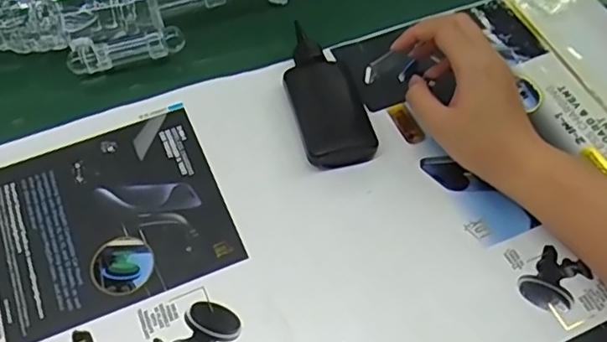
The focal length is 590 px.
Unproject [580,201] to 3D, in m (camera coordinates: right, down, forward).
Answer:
(0.186, 0.021, 0.394)

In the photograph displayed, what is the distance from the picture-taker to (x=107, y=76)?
0.518 metres

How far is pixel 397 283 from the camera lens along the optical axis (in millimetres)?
406

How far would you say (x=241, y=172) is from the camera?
0.443 meters

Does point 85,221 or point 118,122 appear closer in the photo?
point 85,221

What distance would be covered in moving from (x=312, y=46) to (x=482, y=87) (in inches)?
6.09

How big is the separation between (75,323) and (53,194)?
102 mm

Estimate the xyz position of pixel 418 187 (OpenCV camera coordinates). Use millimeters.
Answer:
(87, 12, 445)

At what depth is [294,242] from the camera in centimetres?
41.6

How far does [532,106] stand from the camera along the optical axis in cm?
49.8

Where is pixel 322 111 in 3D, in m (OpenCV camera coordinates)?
(0.015, -0.047, 0.471)

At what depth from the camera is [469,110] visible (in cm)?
41.7

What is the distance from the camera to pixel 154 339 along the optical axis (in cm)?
37.4

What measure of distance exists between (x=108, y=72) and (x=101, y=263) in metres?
0.194

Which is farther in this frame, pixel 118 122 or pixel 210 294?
pixel 118 122

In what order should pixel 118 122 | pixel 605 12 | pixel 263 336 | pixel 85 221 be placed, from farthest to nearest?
pixel 605 12 → pixel 118 122 → pixel 85 221 → pixel 263 336

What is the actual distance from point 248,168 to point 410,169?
125mm

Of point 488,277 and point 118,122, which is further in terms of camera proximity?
point 118,122

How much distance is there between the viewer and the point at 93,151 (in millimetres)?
449

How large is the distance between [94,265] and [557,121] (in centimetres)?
38.1

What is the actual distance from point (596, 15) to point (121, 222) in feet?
1.552

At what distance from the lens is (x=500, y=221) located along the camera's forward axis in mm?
429

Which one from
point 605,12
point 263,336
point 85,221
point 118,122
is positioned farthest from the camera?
point 605,12
